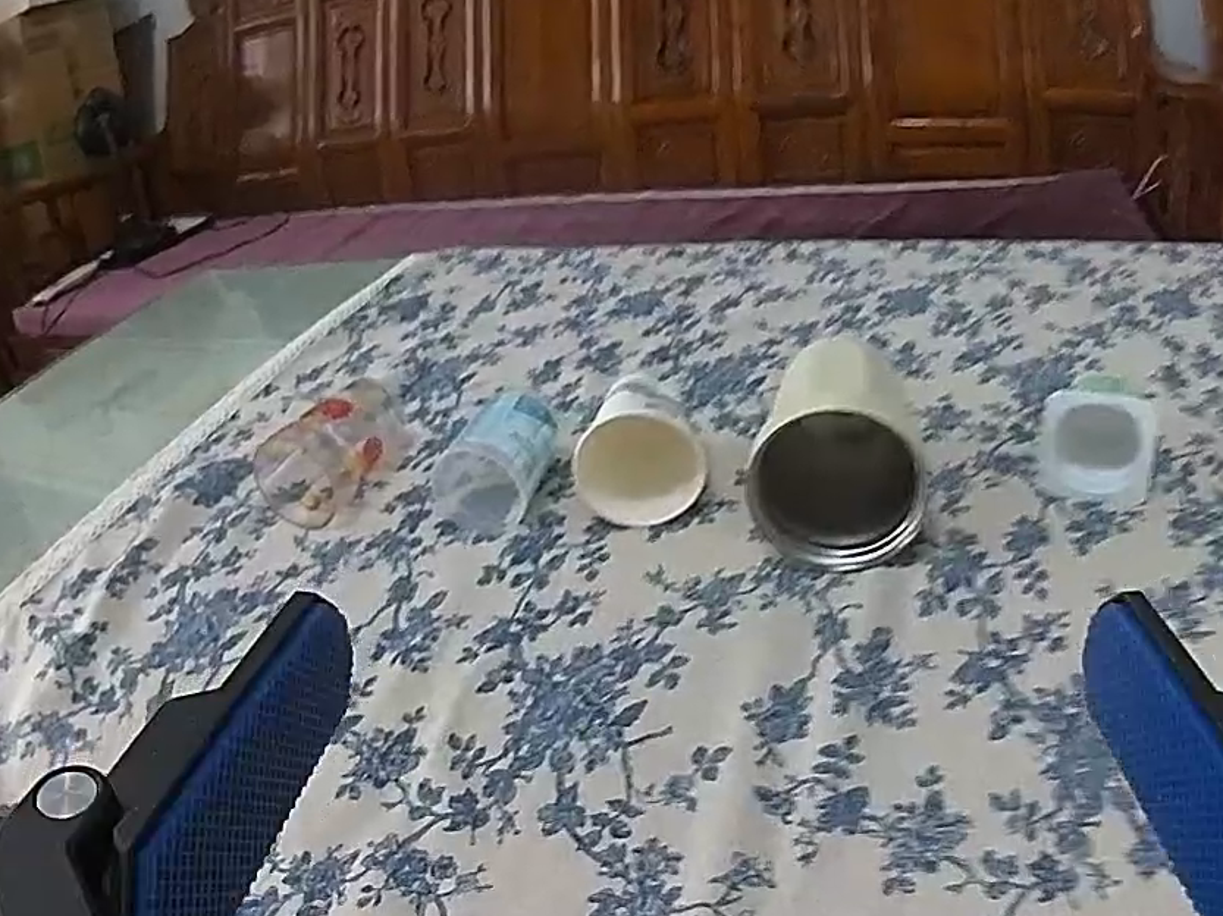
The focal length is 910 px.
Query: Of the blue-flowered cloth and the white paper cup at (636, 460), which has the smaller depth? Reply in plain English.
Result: Between the white paper cup at (636, 460) and the blue-flowered cloth, the nearer to the camera turns out to be the blue-flowered cloth.
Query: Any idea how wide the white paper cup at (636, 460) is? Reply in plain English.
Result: The estimated width of the white paper cup at (636, 460) is 7.2 cm.
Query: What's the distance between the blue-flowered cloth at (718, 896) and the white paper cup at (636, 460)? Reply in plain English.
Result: The distance from the blue-flowered cloth at (718, 896) to the white paper cup at (636, 460) is 25.7 cm.
